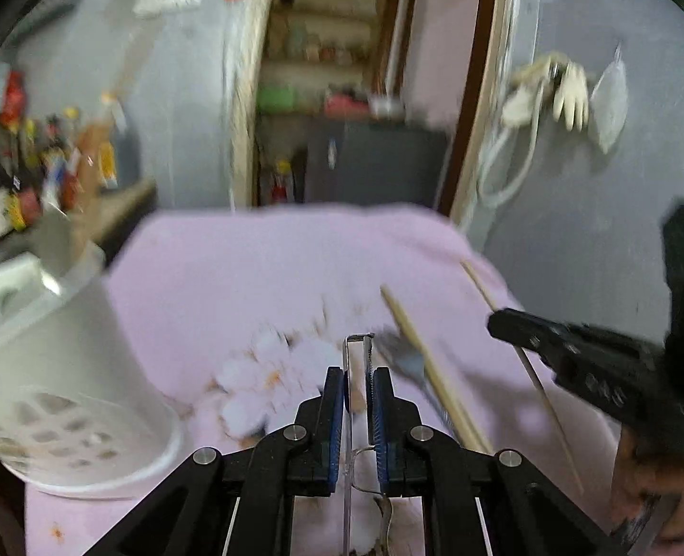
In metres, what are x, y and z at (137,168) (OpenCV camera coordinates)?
(-0.503, -0.280, 0.554)

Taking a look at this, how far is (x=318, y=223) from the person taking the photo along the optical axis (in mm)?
402

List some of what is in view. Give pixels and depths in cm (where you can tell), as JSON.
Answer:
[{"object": "fork", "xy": [403, 357], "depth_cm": 22.2}, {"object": "thinner chopstick", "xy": [536, 385], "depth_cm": 19.4}, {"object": "pink floral cloth", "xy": [258, 285], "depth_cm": 27.6}, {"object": "wooden chopstick", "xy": [429, 366], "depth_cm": 21.2}, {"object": "white plastic utensil holder", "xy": [67, 371]}]

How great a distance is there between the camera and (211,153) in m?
0.627

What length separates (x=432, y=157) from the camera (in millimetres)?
1182

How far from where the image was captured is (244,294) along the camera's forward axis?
263 mm

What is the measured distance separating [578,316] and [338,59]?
1959mm

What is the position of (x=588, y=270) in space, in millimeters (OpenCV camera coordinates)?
(654, -37, 574)

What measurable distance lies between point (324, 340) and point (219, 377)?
0.284 ft

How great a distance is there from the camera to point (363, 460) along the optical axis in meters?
0.146

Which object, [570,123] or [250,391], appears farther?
[570,123]

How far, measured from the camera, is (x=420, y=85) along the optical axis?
1.343 m

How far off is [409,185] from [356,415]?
119.8 cm

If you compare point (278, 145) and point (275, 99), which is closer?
point (275, 99)

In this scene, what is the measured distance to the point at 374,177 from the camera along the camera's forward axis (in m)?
1.156

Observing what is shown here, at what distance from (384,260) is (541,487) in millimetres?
306

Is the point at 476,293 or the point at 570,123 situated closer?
the point at 476,293

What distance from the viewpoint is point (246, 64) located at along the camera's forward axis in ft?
1.749
